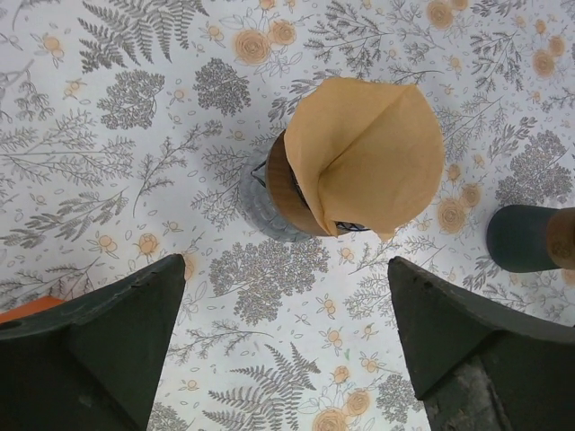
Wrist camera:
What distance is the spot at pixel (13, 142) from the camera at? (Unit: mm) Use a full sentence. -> The distance between the lens and the spot at pixel (13, 142) is 316 millimeters.
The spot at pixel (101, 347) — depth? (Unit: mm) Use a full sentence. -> Along the camera's viewing axis, the spot at pixel (101, 347) is 85 millimeters out.
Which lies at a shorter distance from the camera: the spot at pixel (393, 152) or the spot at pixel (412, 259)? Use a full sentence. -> Between the spot at pixel (393, 152) and the spot at pixel (412, 259), the one closer to the camera is the spot at pixel (393, 152).
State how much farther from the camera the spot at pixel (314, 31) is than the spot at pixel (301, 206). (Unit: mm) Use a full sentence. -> The range offset of the spot at pixel (314, 31) beyond the spot at pixel (301, 206) is 130 millimeters.
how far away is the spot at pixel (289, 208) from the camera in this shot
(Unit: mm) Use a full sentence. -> The picture puts the spot at pixel (289, 208) at a depth of 274 millimeters.
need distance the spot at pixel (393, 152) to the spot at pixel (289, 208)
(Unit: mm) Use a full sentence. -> The direct distance between the spot at pixel (393, 152) and the spot at pixel (289, 208) works out to 87 millimeters.
